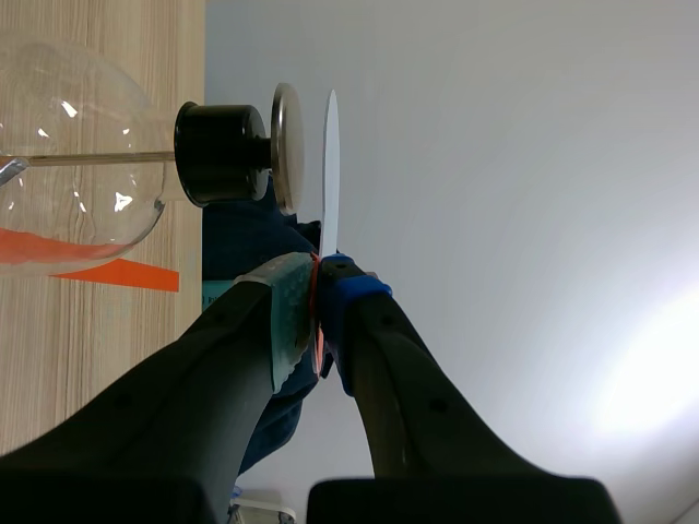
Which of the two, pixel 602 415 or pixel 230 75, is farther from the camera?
pixel 602 415

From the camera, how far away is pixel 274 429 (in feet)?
1.989

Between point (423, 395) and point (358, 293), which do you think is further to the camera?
point (358, 293)

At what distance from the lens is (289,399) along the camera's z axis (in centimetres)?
57.4

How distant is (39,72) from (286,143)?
3.78 inches

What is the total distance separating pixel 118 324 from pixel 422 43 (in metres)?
0.786

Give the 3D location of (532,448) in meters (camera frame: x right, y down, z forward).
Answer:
(0.711, 0.763, 1.710)

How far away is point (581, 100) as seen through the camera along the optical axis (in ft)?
2.995

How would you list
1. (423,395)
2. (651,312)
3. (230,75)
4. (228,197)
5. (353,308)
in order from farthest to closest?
(651,312)
(230,75)
(228,197)
(353,308)
(423,395)

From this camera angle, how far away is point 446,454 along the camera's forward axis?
5.7cm

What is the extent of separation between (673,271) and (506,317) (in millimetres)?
460

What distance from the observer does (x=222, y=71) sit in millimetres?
867

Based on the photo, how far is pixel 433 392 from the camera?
0.069m

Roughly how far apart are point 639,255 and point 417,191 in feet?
2.090

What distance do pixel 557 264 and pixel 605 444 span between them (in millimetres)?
1022

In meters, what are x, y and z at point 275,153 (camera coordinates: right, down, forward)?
(-0.027, -0.036, 0.144)

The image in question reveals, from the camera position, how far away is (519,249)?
111.9 cm

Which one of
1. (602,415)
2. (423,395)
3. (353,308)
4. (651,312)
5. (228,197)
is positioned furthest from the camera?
(602,415)

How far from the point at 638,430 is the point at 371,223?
55.46 inches

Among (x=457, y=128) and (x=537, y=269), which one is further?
(x=537, y=269)

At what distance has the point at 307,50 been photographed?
0.853 meters

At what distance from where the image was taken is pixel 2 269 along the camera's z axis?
20.5cm

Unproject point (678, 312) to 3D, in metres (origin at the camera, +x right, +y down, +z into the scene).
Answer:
(0.954, 0.158, 1.247)
